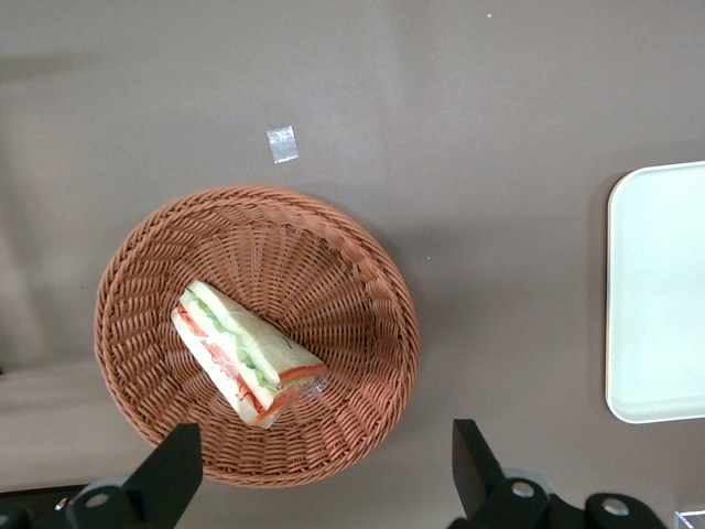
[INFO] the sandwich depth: 34 centimeters
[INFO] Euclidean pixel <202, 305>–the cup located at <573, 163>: not in the image
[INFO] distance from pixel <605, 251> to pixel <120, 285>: 46 centimeters
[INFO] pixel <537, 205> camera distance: 41 centimeters
